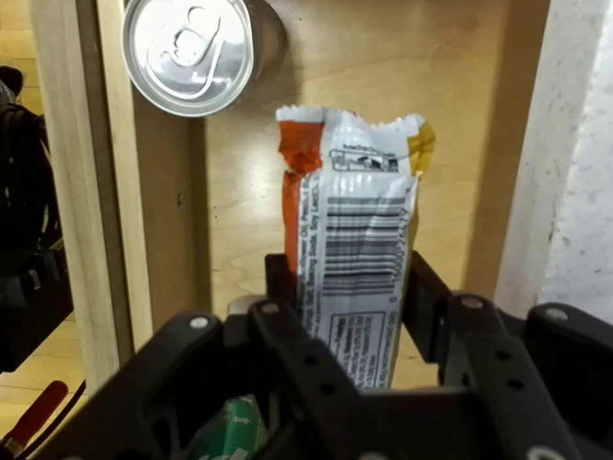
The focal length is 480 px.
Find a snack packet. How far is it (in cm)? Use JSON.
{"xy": [357, 230], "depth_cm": 14.1}
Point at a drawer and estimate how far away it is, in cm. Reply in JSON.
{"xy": [169, 217], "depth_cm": 27.3}
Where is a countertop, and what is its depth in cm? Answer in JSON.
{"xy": [612, 217], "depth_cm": 14.0}
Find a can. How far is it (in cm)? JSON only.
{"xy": [188, 56], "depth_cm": 18.8}
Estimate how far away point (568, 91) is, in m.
0.14
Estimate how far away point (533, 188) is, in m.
0.16
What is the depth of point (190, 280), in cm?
32.3
